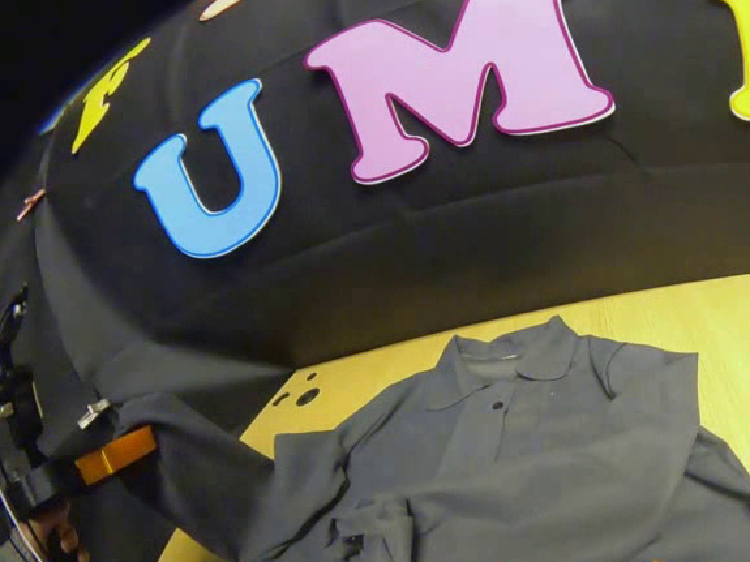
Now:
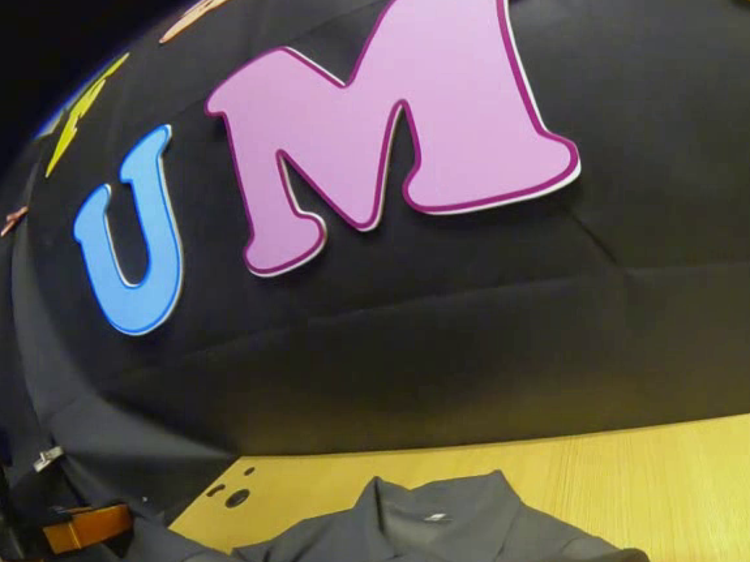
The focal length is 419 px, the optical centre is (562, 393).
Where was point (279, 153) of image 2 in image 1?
[388, 95]
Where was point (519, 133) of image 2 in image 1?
[573, 84]
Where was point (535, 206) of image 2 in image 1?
[584, 129]
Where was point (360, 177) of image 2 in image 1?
[459, 112]
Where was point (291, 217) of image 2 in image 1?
[399, 139]
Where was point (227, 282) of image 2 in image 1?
[322, 197]
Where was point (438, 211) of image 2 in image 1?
[519, 133]
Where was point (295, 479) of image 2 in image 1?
[362, 368]
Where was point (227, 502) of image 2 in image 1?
[298, 403]
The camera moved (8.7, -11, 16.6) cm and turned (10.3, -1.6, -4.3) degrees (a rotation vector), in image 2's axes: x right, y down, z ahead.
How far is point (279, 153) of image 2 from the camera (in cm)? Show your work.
Same point in image 1: (388, 95)
Lens distortion: too large to triangulate
Depth by eye ~ 25.9 cm
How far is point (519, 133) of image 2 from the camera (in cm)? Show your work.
Same point in image 1: (573, 84)
Lens distortion: too large to triangulate
Depth by eye ~ 27.2 cm
